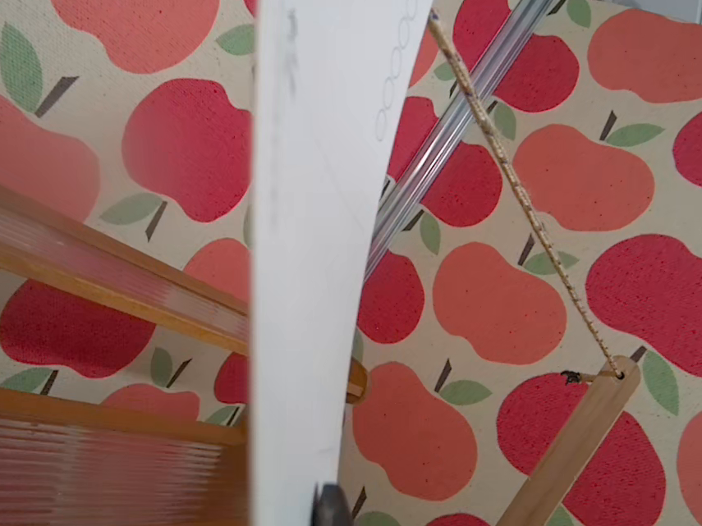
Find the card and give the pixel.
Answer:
[310,230]

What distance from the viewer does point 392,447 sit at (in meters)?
0.802

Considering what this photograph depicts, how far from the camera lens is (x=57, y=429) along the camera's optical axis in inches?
16.69

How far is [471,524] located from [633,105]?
0.572 meters

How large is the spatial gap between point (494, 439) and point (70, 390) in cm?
52.0

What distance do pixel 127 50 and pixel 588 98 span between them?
2.164ft

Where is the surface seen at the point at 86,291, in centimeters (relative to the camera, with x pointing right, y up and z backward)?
(-14.7, -1.4, -29.6)

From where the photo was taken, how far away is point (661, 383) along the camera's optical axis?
69.8 centimetres

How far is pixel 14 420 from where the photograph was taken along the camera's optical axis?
396mm

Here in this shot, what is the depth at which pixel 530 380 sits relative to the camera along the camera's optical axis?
75.5 centimetres

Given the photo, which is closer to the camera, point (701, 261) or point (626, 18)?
point (701, 261)

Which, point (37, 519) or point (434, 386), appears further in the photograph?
point (434, 386)

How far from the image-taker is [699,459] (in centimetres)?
66.6

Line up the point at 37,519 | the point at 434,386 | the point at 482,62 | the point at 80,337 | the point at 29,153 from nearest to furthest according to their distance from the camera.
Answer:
the point at 37,519
the point at 29,153
the point at 80,337
the point at 434,386
the point at 482,62

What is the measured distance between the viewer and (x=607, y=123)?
80.5cm

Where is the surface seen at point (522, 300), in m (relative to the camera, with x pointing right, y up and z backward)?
(0.230, -0.044, -0.787)

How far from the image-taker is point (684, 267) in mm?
720

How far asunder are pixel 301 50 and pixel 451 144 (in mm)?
848
